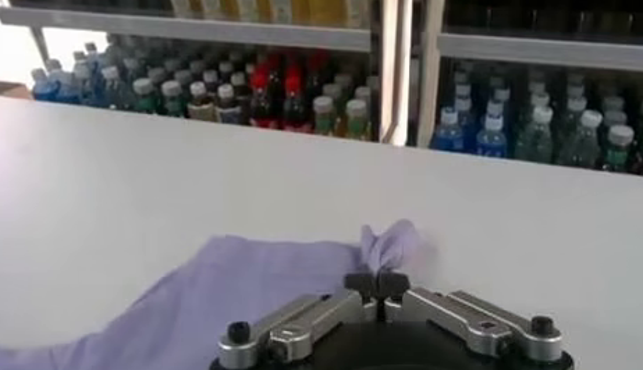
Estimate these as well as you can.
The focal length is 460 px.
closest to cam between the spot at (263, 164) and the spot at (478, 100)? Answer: spot at (263, 164)
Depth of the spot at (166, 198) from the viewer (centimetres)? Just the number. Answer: 28.7
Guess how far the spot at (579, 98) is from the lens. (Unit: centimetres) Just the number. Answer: 82.6
